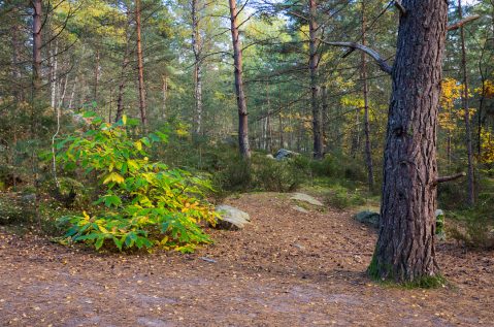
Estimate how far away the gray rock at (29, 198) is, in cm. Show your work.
Opposite edges: (21, 198), (36, 198)
Real size: about 24.7 cm
Apparent size = 36 - 21 = 15 px
Focal length: about 380 px
Distance from the camera = focal length * real size / apparent size = 380 * 24.7 / 15 = 625.7 cm
